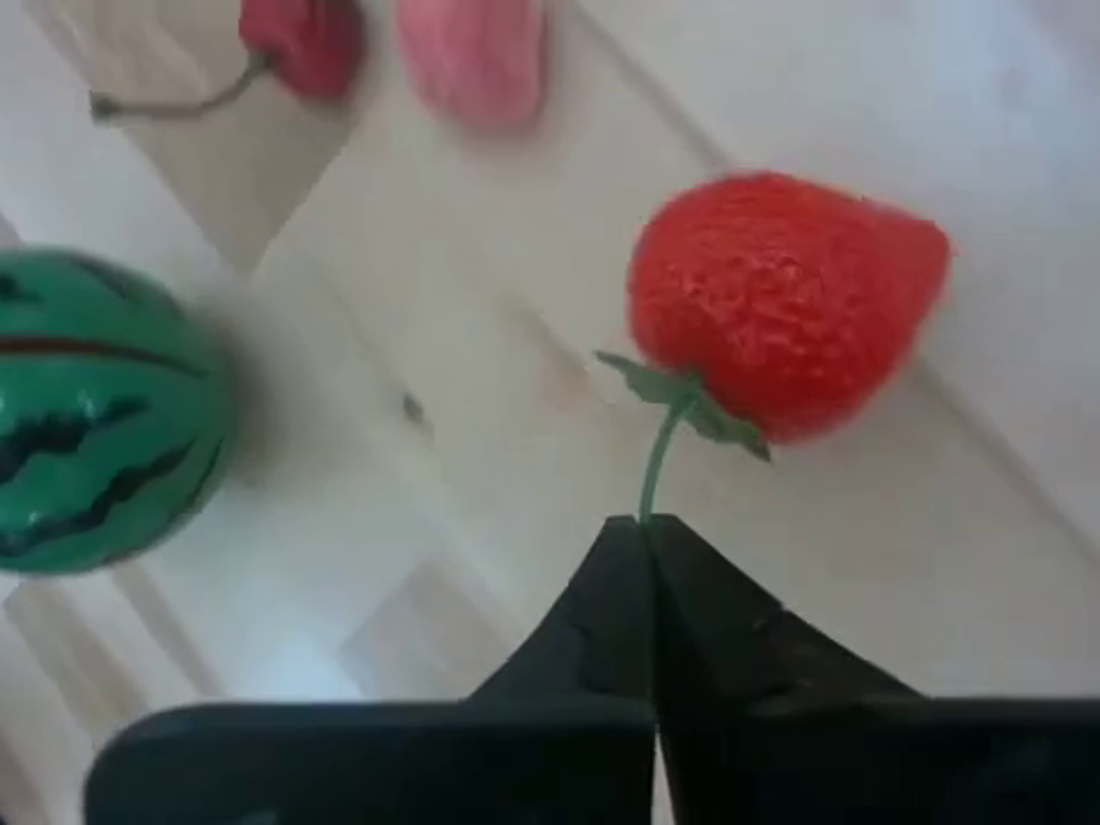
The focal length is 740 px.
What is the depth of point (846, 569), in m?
0.126
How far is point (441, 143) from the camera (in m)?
0.143
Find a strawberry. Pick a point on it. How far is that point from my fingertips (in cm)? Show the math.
Where the fingertips would meet: at (640, 542), depth ≈ 10.9 cm
Strawberry: at (787, 299), depth ≈ 9.0 cm
Ahead = object depth - fingertip depth = 9.0 - 10.9 = -1.9 cm
Right of the fingertips ≈ 1.6 cm
Down from the fingertips ≈ -3.3 cm
Distance = √(ahead² + right² + down²) = √((-1.9)² + 1.6² + (-3.3)²) = 4.1 cm
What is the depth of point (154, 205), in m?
0.171
